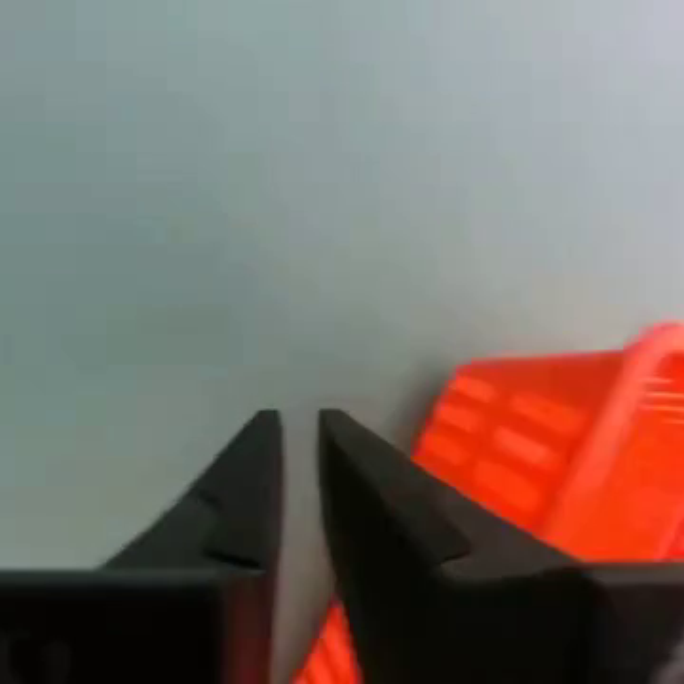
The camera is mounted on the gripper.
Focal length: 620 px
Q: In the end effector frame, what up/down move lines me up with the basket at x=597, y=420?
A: up: 8 mm
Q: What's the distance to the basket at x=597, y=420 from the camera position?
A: 100 mm
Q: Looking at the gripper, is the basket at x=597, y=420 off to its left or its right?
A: right
